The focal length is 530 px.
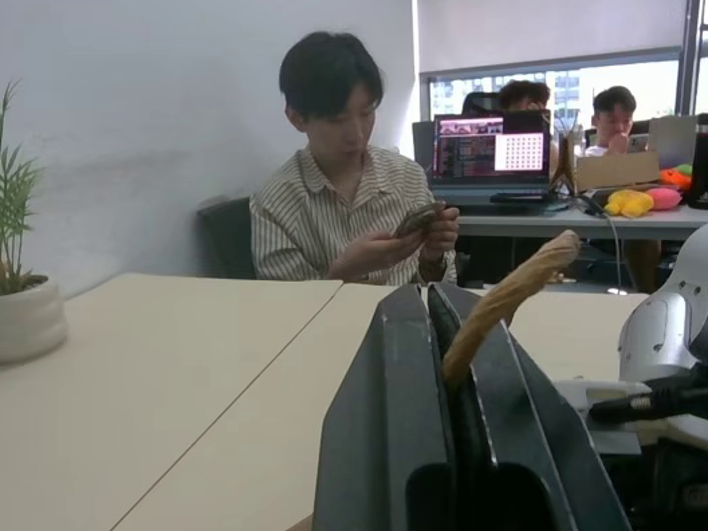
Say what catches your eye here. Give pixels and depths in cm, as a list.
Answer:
- seated person (339, 205): 104.6 cm

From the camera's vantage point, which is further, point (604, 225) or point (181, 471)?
point (604, 225)

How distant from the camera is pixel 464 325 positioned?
73mm

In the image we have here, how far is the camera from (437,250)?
938 millimetres

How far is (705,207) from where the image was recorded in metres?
1.114

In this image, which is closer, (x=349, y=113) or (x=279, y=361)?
(x=279, y=361)

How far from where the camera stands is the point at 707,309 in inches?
9.70

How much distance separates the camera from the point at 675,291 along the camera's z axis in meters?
0.282

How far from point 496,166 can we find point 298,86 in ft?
2.021

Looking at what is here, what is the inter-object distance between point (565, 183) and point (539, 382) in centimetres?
132.0

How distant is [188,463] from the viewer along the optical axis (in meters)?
0.441

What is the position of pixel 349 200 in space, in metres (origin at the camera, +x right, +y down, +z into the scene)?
(-0.009, -0.129, 1.052)

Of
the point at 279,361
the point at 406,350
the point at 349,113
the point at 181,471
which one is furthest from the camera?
the point at 349,113

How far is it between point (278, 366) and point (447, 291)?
527 mm

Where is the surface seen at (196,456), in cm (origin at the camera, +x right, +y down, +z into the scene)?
(-13.2, 16.1, 44.8)

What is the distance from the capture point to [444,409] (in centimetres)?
6.3

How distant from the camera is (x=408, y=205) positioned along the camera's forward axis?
110.8 centimetres

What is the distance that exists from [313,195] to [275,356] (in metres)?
0.480
